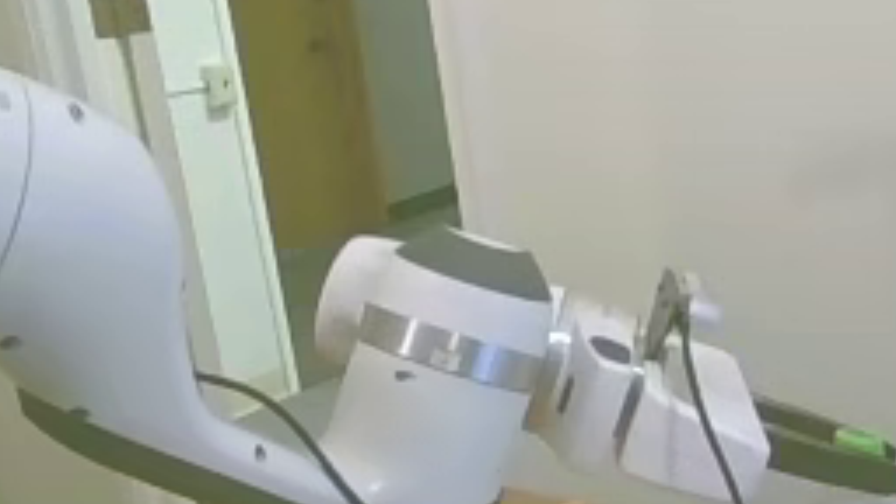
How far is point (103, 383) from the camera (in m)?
0.57
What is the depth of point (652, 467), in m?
0.73
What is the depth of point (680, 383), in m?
0.80
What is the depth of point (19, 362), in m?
0.56
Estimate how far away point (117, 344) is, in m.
0.56
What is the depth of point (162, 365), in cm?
58.3
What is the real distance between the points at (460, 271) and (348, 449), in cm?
10.5
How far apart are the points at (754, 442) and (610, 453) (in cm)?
7.8
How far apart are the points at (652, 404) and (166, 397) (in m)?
0.26
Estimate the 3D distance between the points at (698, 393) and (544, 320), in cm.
12.2
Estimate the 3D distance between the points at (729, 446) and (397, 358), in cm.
17.9
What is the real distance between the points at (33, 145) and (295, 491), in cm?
20.7
